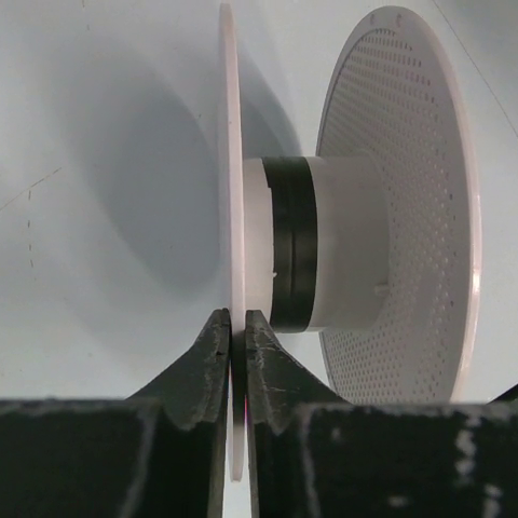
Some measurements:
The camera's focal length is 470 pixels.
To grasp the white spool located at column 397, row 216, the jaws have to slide right.
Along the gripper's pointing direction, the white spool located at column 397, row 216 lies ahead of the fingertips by four centimetres.
